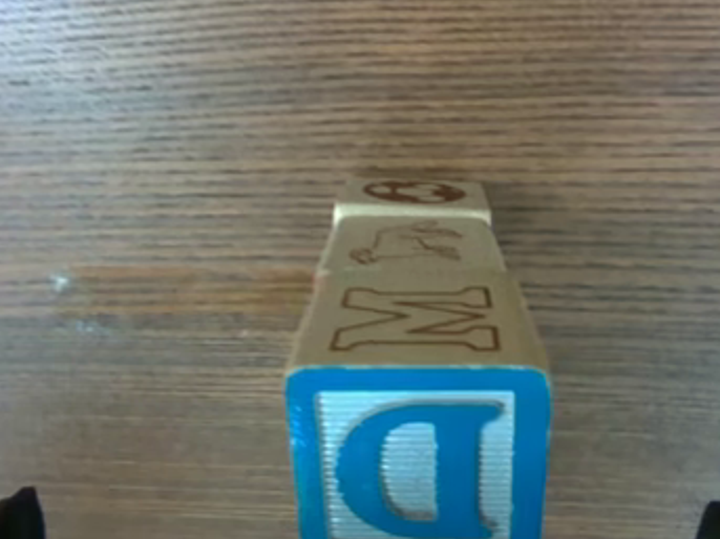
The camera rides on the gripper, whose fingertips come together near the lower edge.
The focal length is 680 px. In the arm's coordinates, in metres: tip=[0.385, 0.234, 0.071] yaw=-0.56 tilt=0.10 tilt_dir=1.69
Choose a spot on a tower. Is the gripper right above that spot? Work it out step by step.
Tower: at (416, 458)
Spot straight below the gripper: (365, 532)
Offset right in the picture ≈ 0.006 m
Offset up in the picture ≈ 0.018 m
Picture right, in the arm's axes = (cos(yaw), sin(yaw)) = (cos(-0.56), sin(-0.56)) = (0.847, -0.531)
Picture up, in the arm's axes = (-sin(yaw), cos(yaw)) = (0.531, 0.847)
Move = offset right × picture right + offset up × picture up = 0.006 × (0.847, -0.531) + 0.018 × (0.531, 0.847) = (0.015, 0.012) m
New position = tip + move = (0.385, 0.234) + (0.015, 0.012) = (0.400, 0.246) m
Distance to move = √(0.015² + 0.012²) = 0.019 m
Lined up (within 0.02 m)? 0.019 < 0.02, so yes
